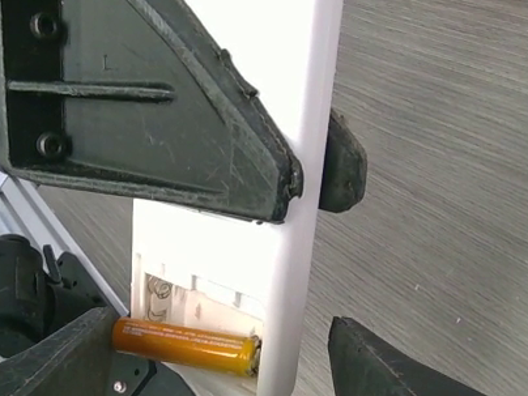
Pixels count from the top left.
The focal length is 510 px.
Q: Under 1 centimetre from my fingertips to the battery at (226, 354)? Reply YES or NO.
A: NO.
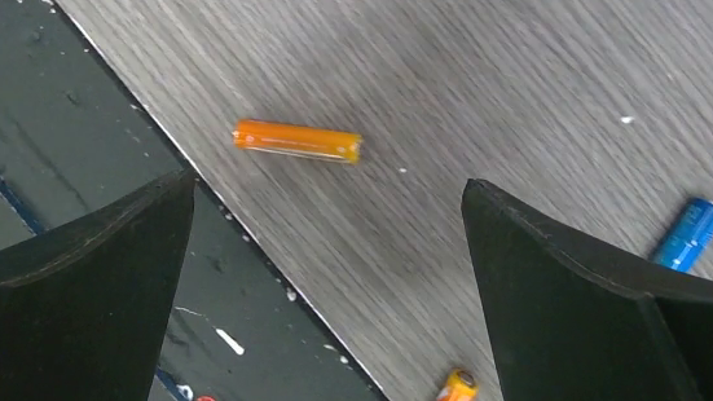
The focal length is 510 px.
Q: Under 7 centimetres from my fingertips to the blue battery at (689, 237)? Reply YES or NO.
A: NO.
